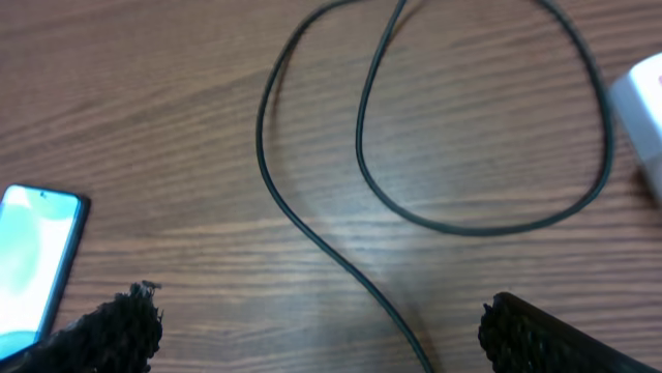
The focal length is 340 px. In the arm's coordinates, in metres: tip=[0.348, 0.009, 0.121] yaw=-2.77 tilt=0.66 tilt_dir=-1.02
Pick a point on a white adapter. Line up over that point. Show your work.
White adapter: pixel (637, 87)
Where the gripper would land: (356, 282)
Offset right in the picture ≈ 0.168 m
Offset up in the picture ≈ 0.114 m
Picture right, in the arm's axes = (cos(yaw), sin(yaw)) = (cos(-2.77), sin(-2.77)) = (-0.932, -0.363)
Picture up, in the arm's axes = (-sin(yaw), cos(yaw)) = (0.363, -0.932)
Move = offset right * picture right + offset up * picture up = 0.168 * (-0.932, -0.363) + 0.114 * (0.363, -0.932) = (-0.115, -0.167) m
New position = tip + move = (0.348, 0.009) + (-0.115, -0.167) = (0.233, -0.158) m
Distance to move = sqrt((-0.115)^2 + (-0.167)^2) = 0.203 m
Lined up before moving (within 0.02 m)? 0.203 >= 0.02, so no
